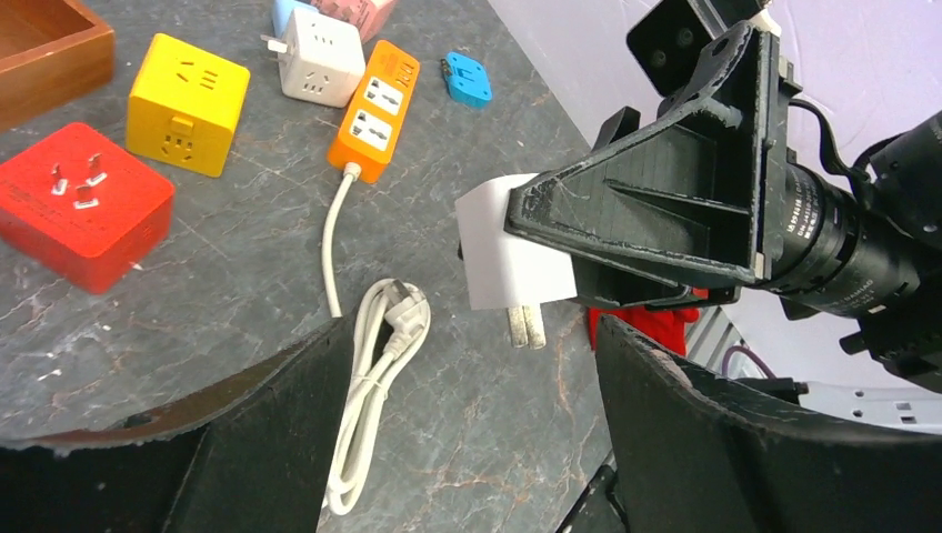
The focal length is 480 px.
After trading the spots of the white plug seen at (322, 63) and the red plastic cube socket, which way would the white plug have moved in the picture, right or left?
Left
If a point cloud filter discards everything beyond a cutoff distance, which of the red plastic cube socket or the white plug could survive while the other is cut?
The red plastic cube socket
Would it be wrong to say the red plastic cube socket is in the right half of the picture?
Yes
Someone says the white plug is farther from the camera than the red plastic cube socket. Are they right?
Yes
